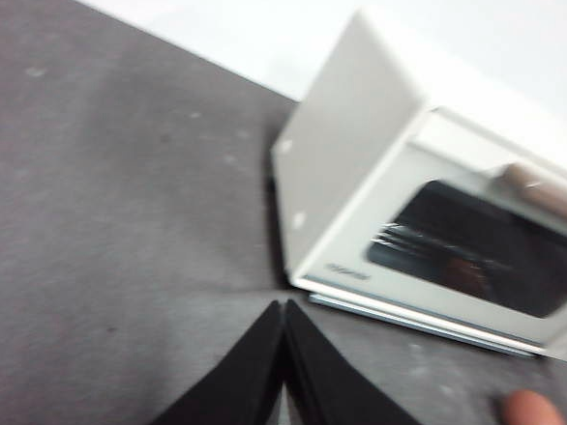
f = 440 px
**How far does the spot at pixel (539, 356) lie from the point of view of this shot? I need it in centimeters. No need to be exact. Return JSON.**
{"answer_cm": 52}

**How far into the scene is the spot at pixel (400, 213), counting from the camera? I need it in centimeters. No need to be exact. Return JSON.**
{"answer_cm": 32}

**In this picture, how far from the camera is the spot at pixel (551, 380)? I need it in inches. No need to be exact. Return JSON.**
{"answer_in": 19}

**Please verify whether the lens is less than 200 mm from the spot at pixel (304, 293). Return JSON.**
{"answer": false}

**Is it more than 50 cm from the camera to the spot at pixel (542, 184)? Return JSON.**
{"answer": false}

